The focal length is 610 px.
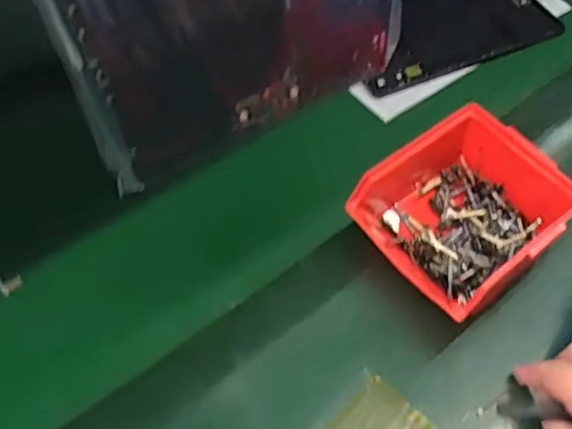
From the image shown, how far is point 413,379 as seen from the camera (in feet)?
1.361

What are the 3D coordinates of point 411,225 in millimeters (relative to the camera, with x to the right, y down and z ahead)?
(101, 9, 475)

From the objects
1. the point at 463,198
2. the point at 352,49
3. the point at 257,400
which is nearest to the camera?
the point at 352,49

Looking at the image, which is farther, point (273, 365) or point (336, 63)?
point (273, 365)

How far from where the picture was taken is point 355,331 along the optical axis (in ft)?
1.421

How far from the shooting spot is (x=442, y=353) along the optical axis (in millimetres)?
423

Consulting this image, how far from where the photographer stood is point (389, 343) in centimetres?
42.8

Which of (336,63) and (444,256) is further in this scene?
(444,256)

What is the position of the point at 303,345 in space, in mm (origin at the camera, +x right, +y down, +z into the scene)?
(14, 91, 430)

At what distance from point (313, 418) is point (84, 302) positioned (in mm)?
198

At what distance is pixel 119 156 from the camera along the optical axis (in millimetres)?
306

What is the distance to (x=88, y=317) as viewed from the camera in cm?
48.9

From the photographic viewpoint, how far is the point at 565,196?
16.58 inches

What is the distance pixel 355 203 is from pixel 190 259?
15.6 centimetres

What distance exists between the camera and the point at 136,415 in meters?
0.398

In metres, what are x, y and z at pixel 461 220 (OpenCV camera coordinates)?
(0.139, 0.005, 0.466)

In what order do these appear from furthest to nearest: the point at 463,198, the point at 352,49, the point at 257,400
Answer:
the point at 463,198 → the point at 257,400 → the point at 352,49

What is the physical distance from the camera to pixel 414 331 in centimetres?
43.1

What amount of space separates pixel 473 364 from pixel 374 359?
0.229ft

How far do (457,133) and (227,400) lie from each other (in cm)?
26.7

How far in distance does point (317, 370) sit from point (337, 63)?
20.6 cm

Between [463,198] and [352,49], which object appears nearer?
[352,49]

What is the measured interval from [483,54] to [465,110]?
182 millimetres
